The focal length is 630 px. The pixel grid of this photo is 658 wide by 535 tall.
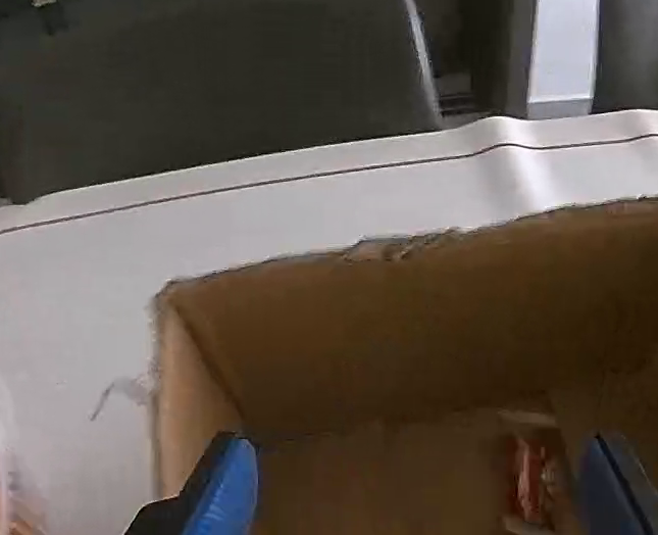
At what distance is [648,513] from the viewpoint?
0.273 feet

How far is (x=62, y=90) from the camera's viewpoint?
1.529 feet

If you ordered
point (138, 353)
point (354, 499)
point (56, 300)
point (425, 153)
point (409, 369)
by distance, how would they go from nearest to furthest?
point (409, 369) < point (354, 499) < point (138, 353) < point (56, 300) < point (425, 153)

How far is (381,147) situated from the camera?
0.480m

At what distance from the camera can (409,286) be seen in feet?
0.775

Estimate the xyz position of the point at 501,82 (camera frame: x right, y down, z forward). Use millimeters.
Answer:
(421, -467, 1479)

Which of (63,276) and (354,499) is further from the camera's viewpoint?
(63,276)

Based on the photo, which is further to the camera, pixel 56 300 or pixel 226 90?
pixel 226 90

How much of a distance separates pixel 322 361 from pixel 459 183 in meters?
0.227

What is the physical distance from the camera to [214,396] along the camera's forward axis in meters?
0.259

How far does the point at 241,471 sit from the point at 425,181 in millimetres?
366

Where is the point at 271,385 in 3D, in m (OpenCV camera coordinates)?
(-0.027, 0.053, 0.281)

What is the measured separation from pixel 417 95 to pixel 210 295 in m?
0.308

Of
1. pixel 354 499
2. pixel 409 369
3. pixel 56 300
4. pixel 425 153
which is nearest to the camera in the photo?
pixel 409 369

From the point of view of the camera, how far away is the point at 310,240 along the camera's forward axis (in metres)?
0.433

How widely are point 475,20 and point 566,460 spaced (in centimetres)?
146.9

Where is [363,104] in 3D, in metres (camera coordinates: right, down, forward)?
(0.025, -0.127, 0.479)

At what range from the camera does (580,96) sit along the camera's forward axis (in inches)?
57.55

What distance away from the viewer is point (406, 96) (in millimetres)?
475

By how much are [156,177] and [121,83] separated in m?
0.082

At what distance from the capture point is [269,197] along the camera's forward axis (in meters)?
0.465

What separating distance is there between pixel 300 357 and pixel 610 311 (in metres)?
0.143

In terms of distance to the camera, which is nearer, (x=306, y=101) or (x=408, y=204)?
(x=408, y=204)
